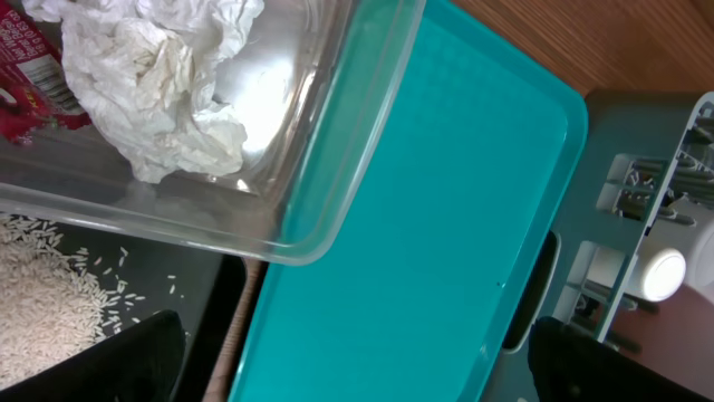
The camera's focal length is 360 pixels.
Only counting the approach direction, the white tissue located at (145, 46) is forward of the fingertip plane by 0.12 metres.
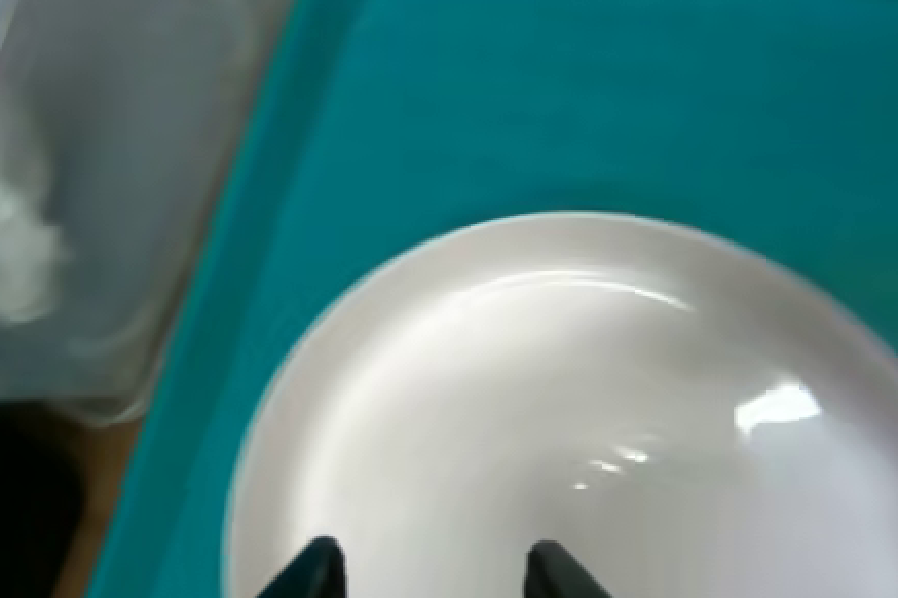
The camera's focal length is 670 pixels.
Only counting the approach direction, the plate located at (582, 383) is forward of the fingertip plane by 0.09 metres.
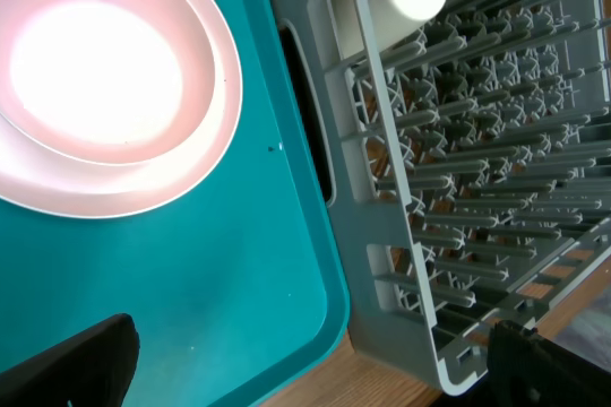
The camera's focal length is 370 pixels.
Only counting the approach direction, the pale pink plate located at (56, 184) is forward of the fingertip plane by 0.14 metres.
